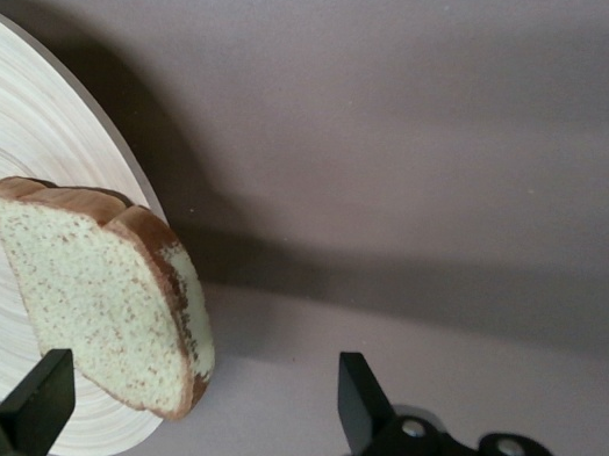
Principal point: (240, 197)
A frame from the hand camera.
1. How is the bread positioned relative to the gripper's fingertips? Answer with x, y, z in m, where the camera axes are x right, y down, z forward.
(-0.047, -0.022, 0.035)
